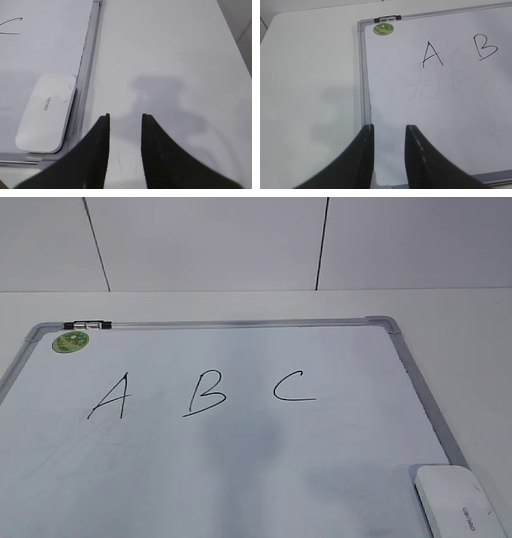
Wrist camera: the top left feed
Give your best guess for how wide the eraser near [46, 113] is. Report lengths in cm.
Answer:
6.5
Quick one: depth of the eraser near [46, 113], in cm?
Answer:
28.9
